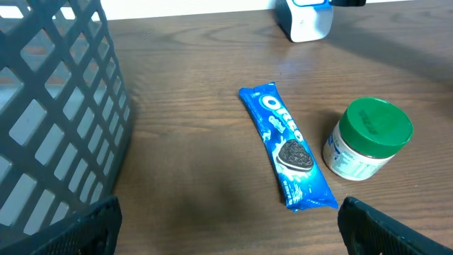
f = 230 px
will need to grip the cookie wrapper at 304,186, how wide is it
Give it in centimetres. 5.0
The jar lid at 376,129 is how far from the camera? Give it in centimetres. 23.1
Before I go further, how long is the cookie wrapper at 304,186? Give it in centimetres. 18.2
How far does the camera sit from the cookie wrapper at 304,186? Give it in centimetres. 25.5
